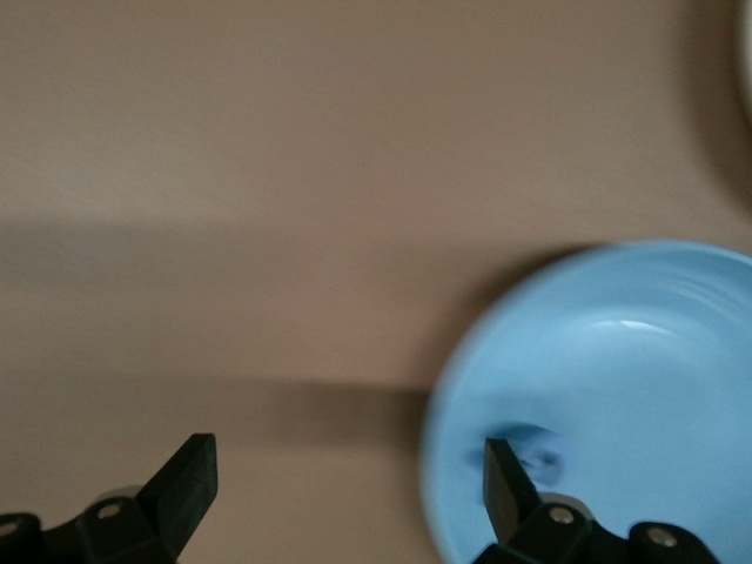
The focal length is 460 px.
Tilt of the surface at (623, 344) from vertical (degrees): 89
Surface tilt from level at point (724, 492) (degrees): 21
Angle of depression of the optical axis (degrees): 84
